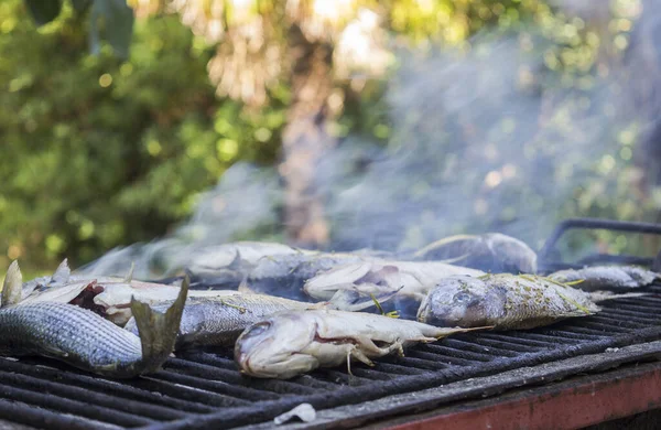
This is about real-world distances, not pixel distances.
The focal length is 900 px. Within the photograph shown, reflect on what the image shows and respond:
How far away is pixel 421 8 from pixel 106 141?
23.6ft

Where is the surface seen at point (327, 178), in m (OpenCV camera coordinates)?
(-0.04, -0.54, 13.06)

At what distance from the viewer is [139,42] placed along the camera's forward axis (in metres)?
16.5

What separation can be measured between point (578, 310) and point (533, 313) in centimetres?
33

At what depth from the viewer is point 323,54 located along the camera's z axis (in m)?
12.4

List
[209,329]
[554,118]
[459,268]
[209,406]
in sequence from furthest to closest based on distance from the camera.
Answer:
[554,118], [459,268], [209,329], [209,406]

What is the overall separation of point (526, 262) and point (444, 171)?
8622mm

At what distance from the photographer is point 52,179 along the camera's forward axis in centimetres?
1700

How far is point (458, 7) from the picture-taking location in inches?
561

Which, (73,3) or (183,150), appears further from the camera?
(183,150)

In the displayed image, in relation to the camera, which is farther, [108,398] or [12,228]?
[12,228]

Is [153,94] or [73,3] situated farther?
[153,94]

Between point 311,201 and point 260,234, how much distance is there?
2.00 meters

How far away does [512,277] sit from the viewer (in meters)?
4.41

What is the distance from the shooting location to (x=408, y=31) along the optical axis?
1380cm

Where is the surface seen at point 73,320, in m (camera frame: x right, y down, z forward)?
(-1.02, 0.42, 3.54)

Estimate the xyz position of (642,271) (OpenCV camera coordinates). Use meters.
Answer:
(1.92, 0.35, 5.50)

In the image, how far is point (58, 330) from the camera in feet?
11.5

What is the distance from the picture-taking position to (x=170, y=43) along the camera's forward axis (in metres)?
16.7

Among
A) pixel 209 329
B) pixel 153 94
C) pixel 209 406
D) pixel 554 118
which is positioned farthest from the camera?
pixel 153 94

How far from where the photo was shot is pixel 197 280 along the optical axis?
17.9 ft

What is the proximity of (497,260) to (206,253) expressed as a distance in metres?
1.78

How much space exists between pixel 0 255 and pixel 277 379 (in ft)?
52.0
